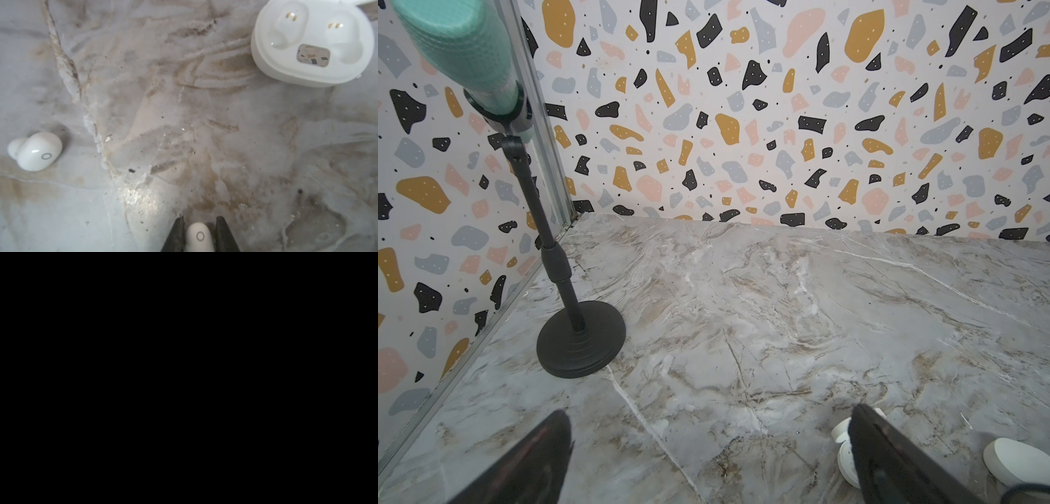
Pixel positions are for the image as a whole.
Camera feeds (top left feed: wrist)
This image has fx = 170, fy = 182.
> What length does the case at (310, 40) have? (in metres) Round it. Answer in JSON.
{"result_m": 0.06}
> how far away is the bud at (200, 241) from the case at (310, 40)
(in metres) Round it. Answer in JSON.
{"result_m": 0.11}
